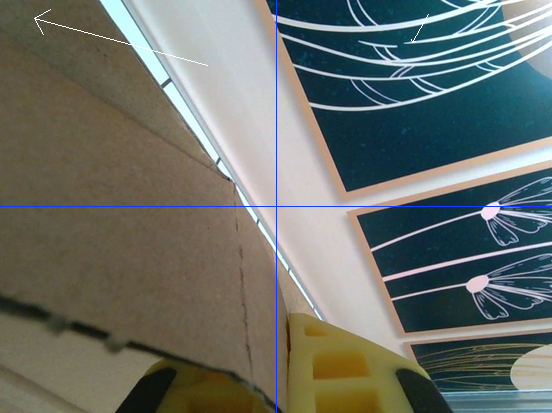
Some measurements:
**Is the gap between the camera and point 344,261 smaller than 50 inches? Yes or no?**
yes

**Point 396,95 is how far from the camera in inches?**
about 14.4 inches

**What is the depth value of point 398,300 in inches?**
about 22.9 inches

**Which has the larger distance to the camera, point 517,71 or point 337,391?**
point 517,71

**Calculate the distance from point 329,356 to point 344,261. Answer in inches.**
about 18.8 inches

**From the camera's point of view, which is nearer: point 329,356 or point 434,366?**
point 329,356

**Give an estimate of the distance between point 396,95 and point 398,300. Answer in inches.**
about 14.2 inches

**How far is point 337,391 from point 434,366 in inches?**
about 30.5 inches

